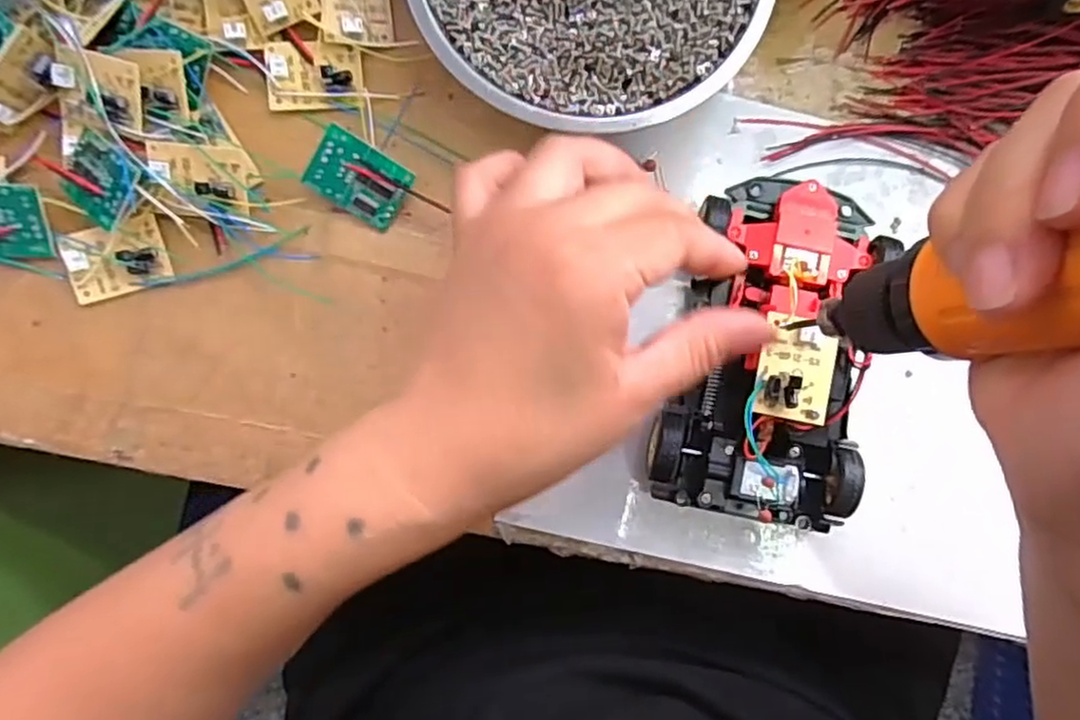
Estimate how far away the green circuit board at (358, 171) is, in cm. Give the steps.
Edges: (312, 154), (403, 208)
Actual span ≈ 4.5 cm
Apparent span = √((403 - 312)² + (208 - 154)²) = 106 px
Focal length ≈ 700 px
Depth = focal length × actual span / apparent span = 700 × 4.5 / 106 = 29.7 cm
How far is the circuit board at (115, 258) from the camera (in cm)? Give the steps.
Edges: (66, 274), (165, 245)
Actual span ≈ 4.3 cm
Apparent span = √((165 - 66)² + (274 - 245)²) = 103 px
Depth = focal length × actual span / apparent span = 700 × 4.3 / 103 = 29.2 cm
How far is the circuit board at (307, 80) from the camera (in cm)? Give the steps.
Edges: (266, 76), (362, 76)
Actual span ≈ 4.2 cm
Apparent span = 362 - 266 = 96 px
Depth = focal length × actual span / apparent span = 700 × 4.2 / 96 = 30.6 cm
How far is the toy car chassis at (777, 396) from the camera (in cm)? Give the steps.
Edges: (809, 179), (744, 517)
Actual span ≈ 14.1 cm
Apparent span = √((809 - 744)² + (517 - 179)²) = 344 px
Depth = focal length × actual span / apparent span = 700 × 14.1 / 344 = 28.7 cm
